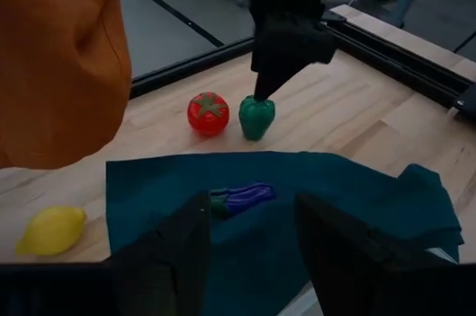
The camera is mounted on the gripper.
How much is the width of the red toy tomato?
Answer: about 0.053 meters
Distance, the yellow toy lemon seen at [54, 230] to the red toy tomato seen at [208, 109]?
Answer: about 0.206 meters
